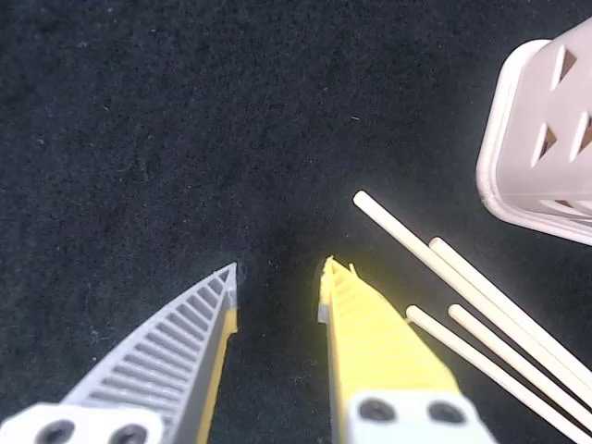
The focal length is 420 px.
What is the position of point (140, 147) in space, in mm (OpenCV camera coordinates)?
(-50, -24, 144)

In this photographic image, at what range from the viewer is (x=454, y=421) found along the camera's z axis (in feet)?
0.236

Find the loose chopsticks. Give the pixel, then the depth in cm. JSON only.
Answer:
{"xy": [482, 306], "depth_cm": 16.3}

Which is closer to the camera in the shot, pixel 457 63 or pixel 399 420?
pixel 399 420

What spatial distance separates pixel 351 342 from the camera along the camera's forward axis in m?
0.098

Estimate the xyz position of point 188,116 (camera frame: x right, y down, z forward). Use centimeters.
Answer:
(-3.4, -3.5, 14.7)

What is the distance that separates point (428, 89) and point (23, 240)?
15.3cm

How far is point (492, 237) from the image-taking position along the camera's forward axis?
0.537 feet

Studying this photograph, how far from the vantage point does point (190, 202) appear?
0.147 metres

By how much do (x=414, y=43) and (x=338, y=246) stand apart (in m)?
0.082

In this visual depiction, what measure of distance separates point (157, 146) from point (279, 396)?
99 mm

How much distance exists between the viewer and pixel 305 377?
0.506ft

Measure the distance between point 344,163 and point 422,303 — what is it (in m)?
0.061

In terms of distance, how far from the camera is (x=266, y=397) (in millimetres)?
152

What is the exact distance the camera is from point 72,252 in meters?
0.142

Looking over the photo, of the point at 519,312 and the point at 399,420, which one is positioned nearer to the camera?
the point at 399,420

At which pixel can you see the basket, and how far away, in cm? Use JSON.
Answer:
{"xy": [527, 157], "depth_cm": 13.9}

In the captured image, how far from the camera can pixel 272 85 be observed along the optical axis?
0.495ft
